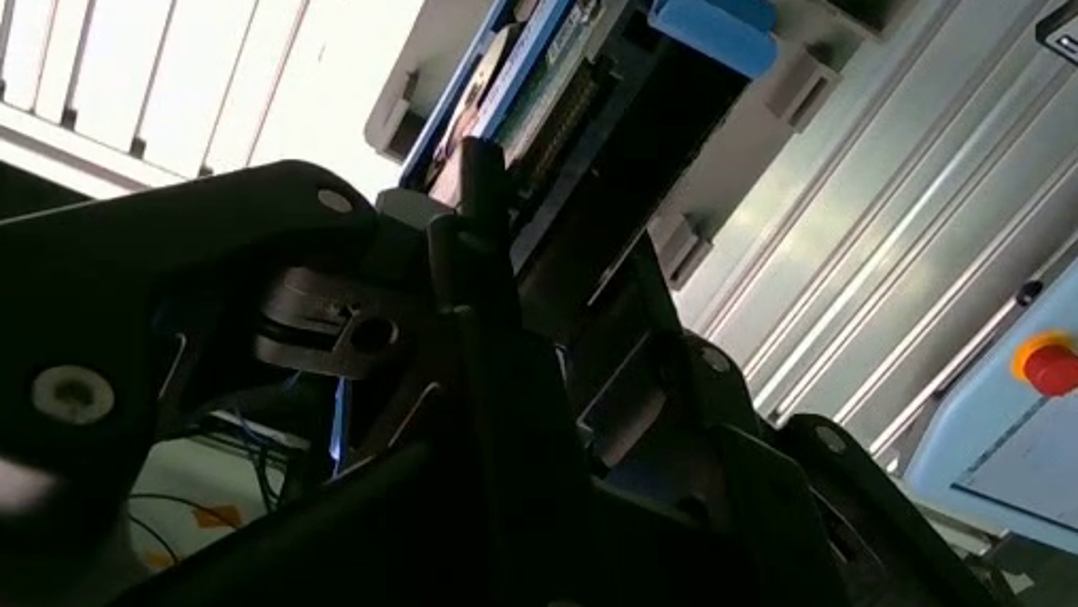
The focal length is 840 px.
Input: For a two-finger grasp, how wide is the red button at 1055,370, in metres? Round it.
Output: Something like 0.03 metres.
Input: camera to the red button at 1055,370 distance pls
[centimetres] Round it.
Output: 47 centimetres.
